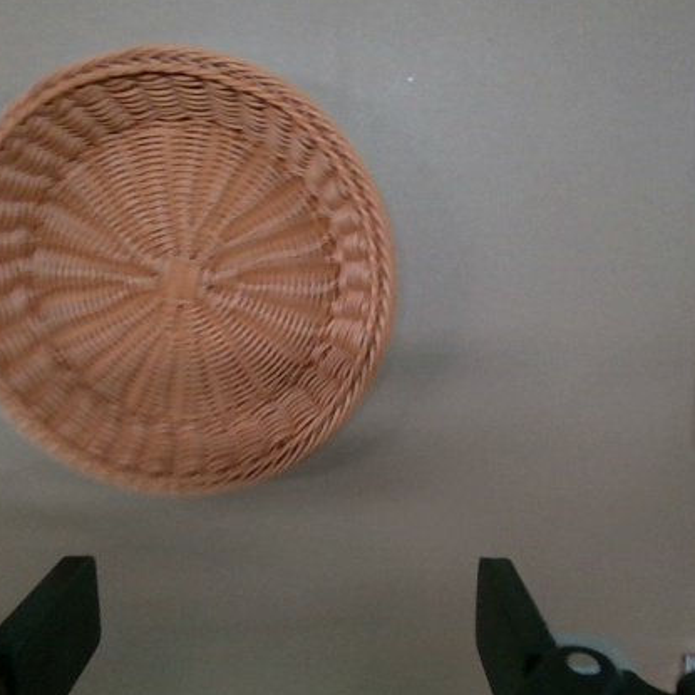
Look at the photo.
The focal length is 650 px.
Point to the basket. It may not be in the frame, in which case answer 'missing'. (x=169, y=270)
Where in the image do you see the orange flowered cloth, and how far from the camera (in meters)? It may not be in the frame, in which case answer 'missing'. missing
